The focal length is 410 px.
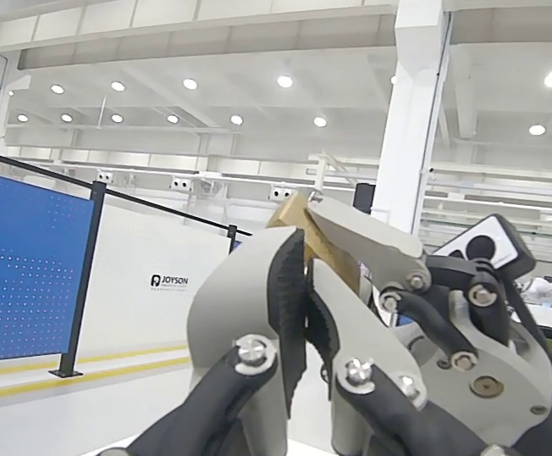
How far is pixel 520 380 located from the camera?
0.512 ft

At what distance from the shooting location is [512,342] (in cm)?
16.6

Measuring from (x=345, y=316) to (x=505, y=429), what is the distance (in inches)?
4.43

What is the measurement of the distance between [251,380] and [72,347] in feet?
8.538

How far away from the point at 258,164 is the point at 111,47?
102.92 inches

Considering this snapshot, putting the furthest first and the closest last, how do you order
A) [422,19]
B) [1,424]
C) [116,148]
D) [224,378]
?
[116,148] > [422,19] > [1,424] > [224,378]

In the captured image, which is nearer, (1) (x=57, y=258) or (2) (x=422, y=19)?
(1) (x=57, y=258)

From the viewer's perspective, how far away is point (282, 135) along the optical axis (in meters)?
6.947

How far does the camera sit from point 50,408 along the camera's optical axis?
193.7 cm

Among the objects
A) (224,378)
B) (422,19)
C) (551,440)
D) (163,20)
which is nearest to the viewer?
(224,378)

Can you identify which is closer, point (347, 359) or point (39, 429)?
point (347, 359)

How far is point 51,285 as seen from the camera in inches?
87.00

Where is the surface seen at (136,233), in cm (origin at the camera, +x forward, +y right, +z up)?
(272.4, -89.4, -4.0)

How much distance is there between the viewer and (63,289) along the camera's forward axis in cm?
226.0

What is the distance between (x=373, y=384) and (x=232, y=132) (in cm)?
732.9

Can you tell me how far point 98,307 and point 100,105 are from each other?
18.699ft

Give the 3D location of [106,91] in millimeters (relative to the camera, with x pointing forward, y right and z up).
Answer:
(7043, -2738, 2192)

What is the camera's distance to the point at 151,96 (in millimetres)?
6956

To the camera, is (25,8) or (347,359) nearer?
(347,359)

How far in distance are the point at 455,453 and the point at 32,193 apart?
2384 mm

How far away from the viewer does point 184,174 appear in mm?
7208

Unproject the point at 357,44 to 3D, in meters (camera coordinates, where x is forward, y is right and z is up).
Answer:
(4.753, 0.941, 2.106)

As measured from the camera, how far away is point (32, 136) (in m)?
7.663
